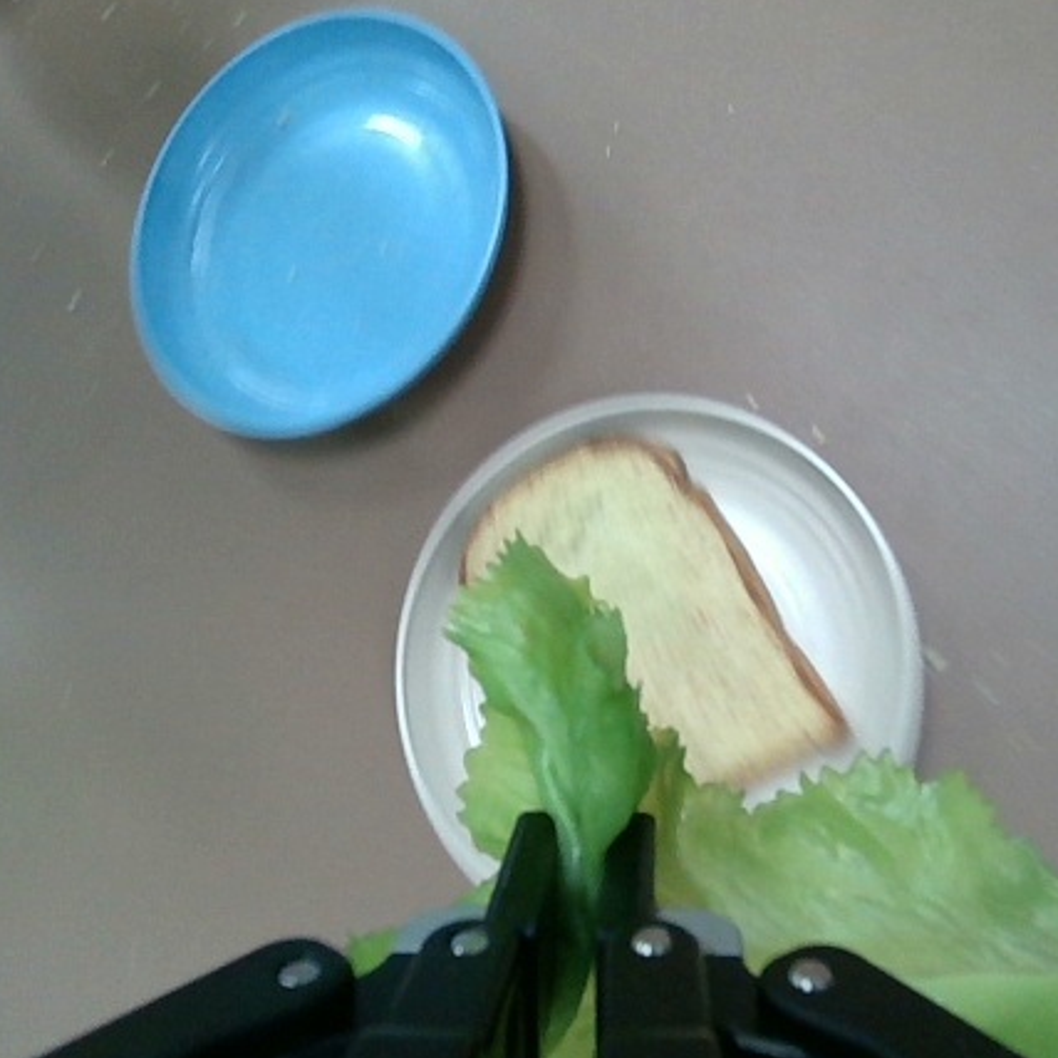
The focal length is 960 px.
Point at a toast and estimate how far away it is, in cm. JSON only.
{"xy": [615, 514], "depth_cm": 35.7}
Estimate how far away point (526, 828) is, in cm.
15.0
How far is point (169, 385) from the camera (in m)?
0.434
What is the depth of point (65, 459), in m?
0.482
